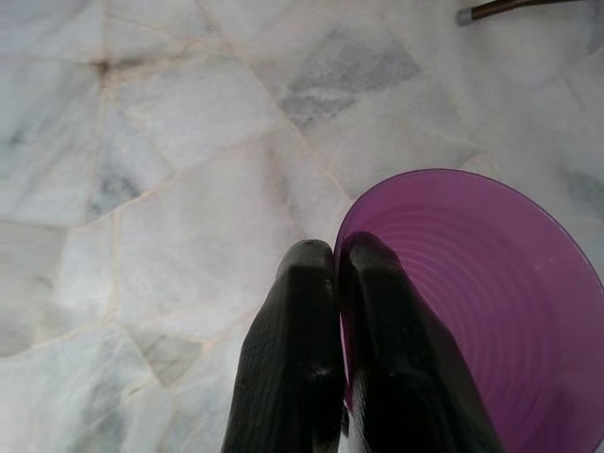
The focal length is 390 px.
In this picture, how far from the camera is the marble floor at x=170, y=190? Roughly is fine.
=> 70cm.
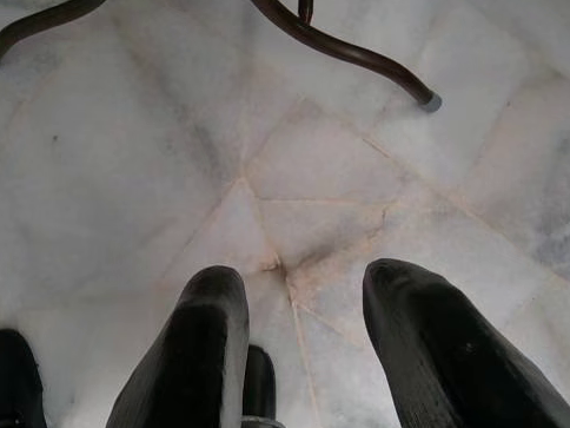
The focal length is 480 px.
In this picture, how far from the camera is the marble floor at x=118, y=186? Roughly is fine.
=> 64cm.
